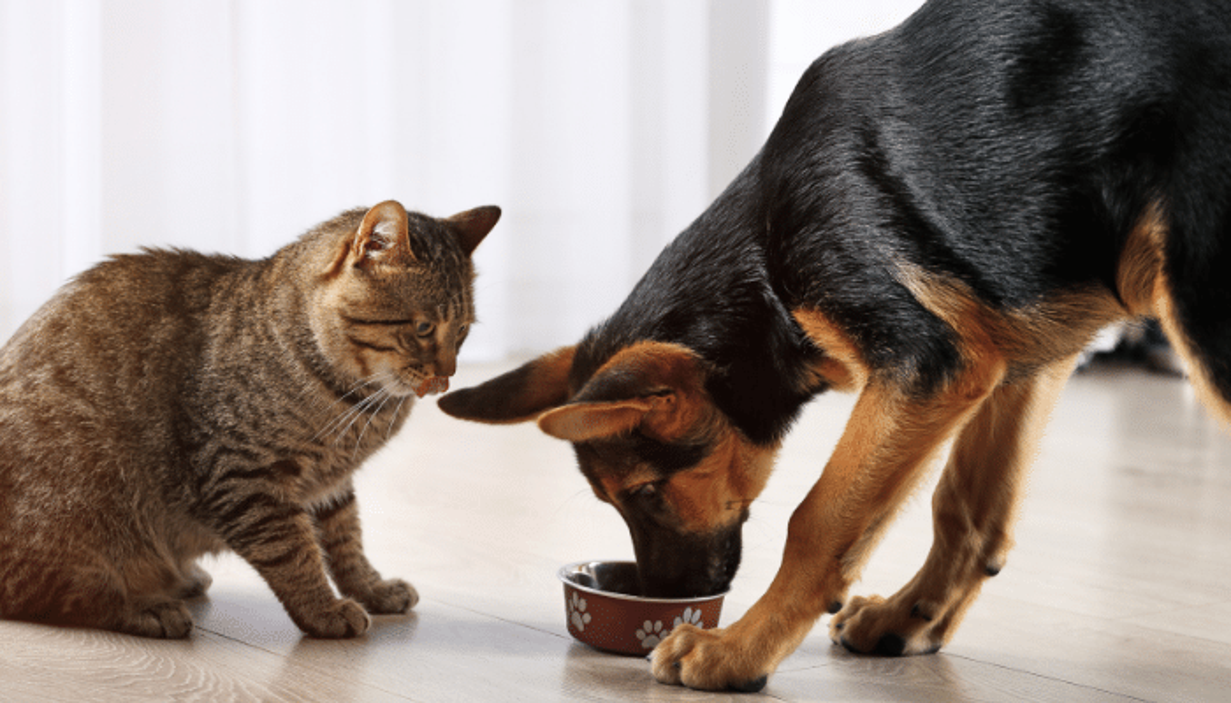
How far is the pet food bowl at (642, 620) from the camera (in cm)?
183.4
